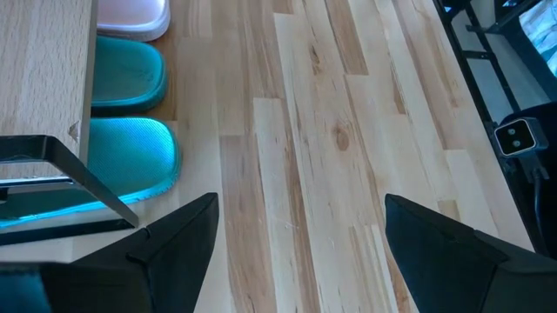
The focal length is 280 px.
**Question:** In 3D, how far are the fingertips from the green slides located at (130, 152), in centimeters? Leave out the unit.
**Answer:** 21.6

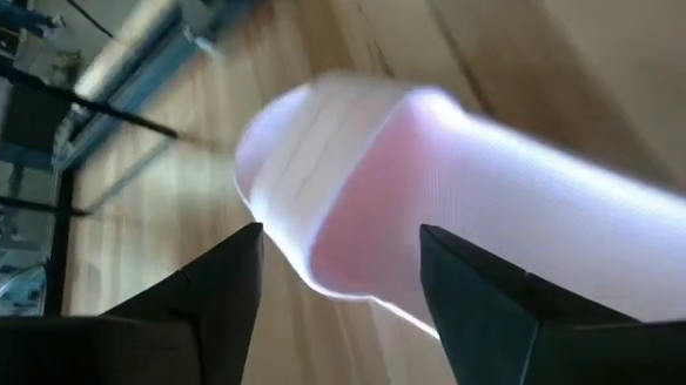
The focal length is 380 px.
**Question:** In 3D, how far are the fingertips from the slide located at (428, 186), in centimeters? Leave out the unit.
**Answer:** 7.7

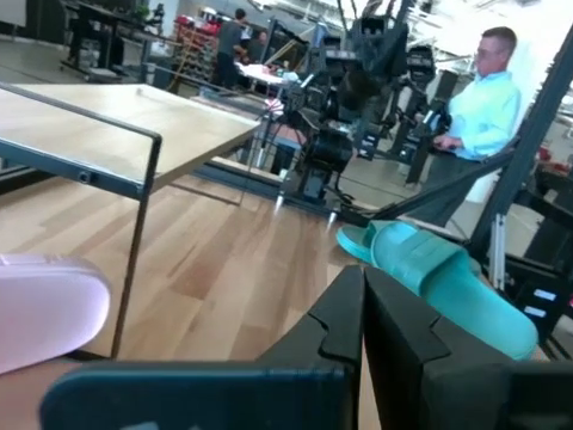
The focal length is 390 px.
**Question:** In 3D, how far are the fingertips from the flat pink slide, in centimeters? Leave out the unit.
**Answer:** 22.6

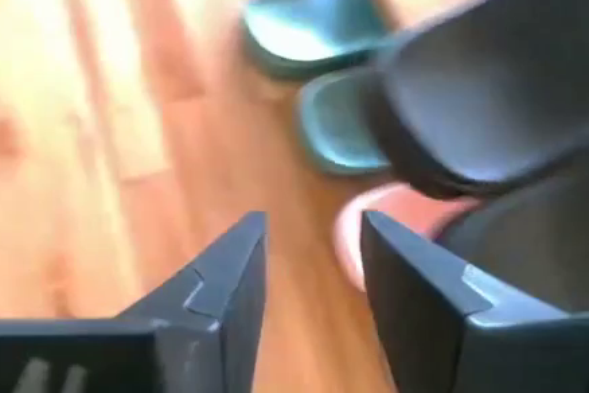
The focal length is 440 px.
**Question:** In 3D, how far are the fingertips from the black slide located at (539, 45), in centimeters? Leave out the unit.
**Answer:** 16.2

